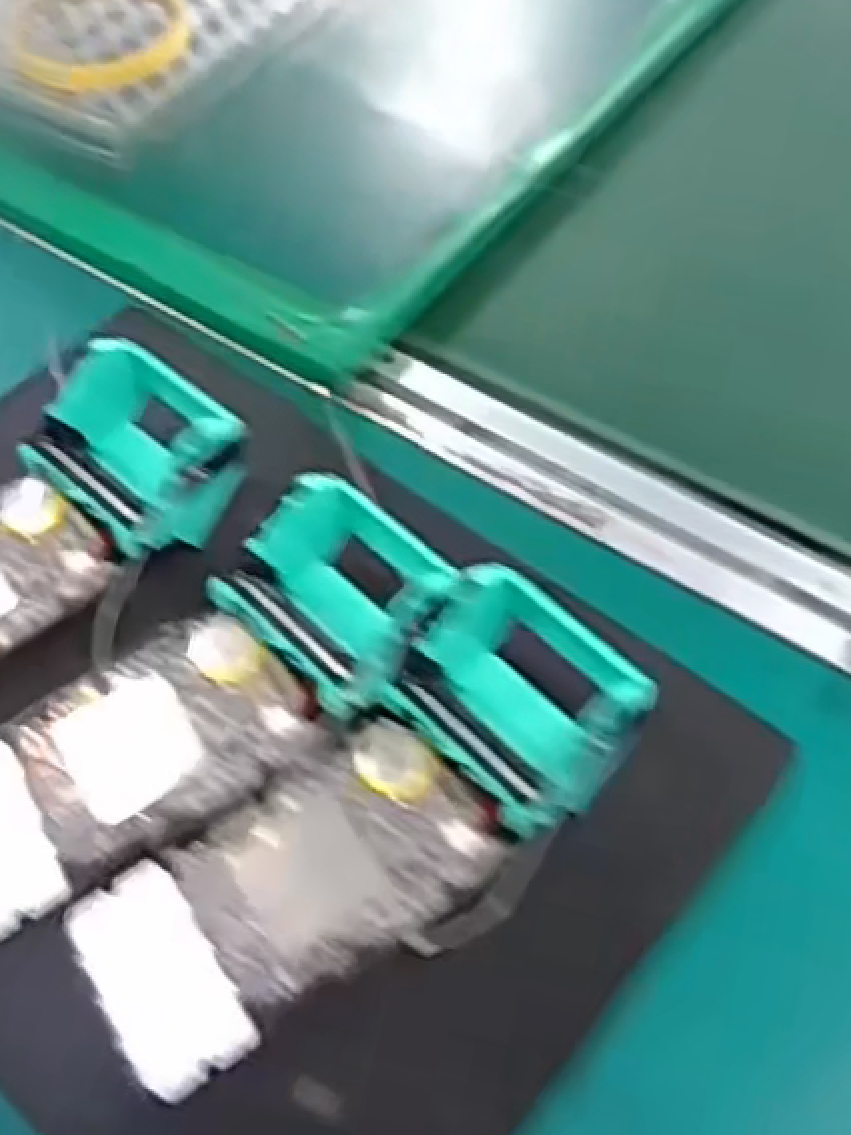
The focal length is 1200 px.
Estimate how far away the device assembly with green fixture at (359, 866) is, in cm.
37.7
